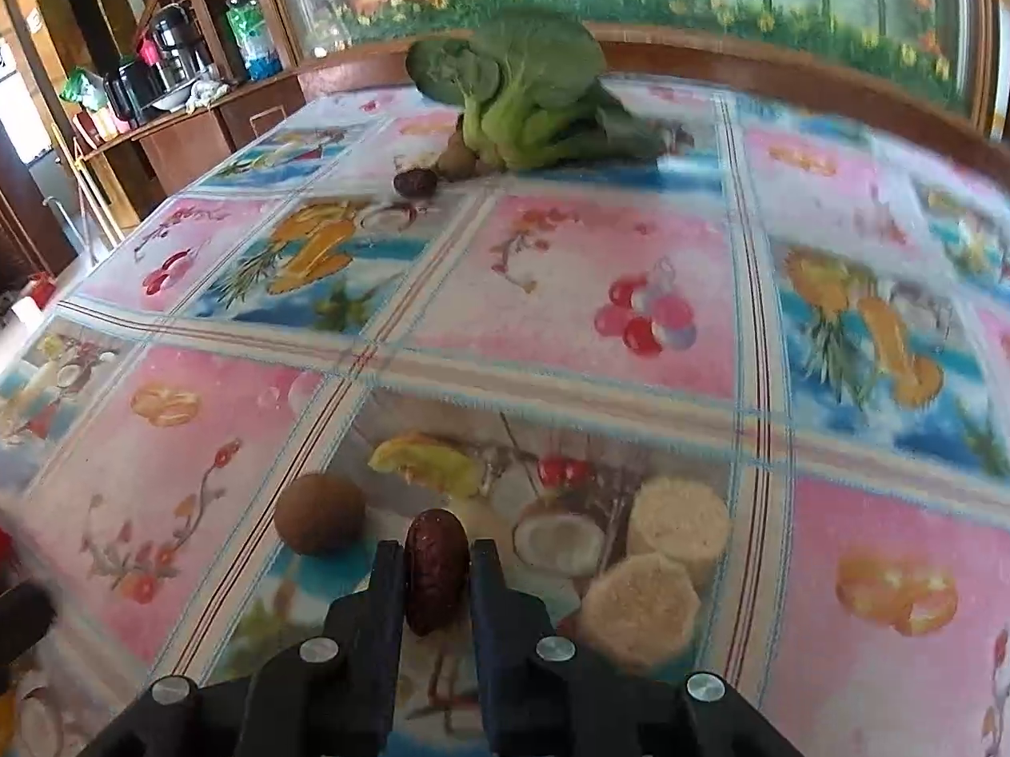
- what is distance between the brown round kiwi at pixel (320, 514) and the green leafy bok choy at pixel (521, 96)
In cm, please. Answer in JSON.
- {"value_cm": 23.5}
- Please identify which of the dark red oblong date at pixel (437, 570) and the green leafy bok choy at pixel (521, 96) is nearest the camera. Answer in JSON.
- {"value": "dark red oblong date"}
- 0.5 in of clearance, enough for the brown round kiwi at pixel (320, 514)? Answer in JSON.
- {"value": false}
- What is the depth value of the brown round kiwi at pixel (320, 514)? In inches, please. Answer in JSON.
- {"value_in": 5.1}
